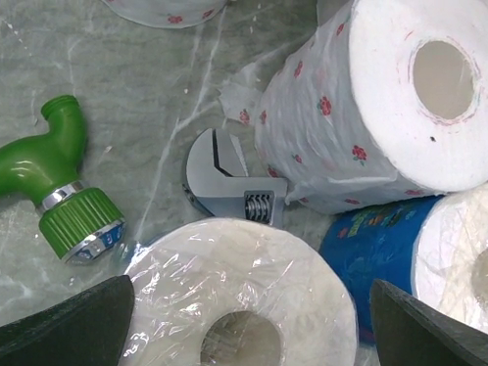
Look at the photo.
> Going 20 cm along the direction the fingers point: short of the green pipe fitting seen at [29, 168] still? (yes/no)
No.
> Lateral offset, tool tip to the green pipe fitting seen at [29, 168] (centimetres)? No need to be exact.
Left: 11 cm.
